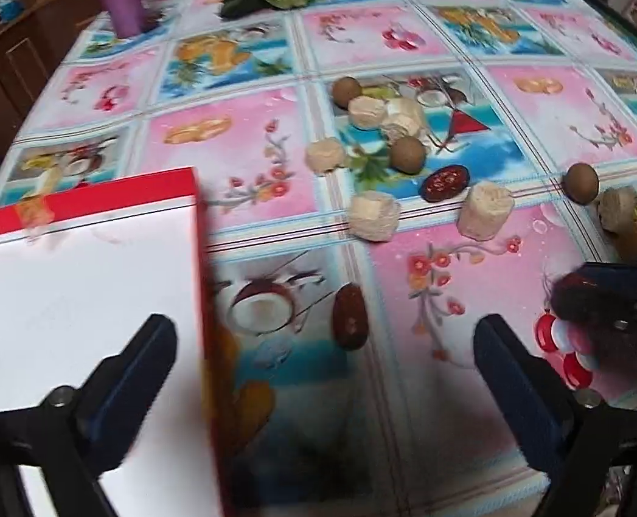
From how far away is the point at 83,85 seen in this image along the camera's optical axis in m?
0.320

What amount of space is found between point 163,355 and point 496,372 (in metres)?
0.097

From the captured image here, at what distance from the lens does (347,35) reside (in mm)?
312

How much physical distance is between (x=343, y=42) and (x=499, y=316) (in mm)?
299

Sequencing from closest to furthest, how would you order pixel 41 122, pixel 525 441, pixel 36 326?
pixel 525 441
pixel 36 326
pixel 41 122

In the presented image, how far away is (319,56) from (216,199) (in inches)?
6.76

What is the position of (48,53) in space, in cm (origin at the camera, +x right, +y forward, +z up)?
(-101.3, 96.1, 71.8)

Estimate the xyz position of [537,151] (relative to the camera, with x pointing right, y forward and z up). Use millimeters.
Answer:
(153, 221, 71)

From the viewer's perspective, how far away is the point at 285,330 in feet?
0.577

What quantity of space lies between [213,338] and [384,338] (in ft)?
0.259

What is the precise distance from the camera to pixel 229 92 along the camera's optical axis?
10.86 inches

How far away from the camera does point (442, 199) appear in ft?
0.663

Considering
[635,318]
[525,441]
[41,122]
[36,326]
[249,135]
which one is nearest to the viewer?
[525,441]

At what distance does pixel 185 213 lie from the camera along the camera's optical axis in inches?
8.31

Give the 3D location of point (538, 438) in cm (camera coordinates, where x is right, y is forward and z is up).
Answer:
(5.0, 6.8, -4.3)

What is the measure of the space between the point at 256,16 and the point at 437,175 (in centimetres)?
31.0

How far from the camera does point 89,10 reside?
88.9 cm

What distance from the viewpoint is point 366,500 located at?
0.132 meters

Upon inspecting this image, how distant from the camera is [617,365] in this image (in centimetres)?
14.3

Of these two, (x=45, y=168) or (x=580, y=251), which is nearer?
(x=580, y=251)

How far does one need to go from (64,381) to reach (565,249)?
28.3 cm

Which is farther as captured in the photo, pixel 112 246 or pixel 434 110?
pixel 434 110

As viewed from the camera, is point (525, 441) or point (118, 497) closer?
point (525, 441)
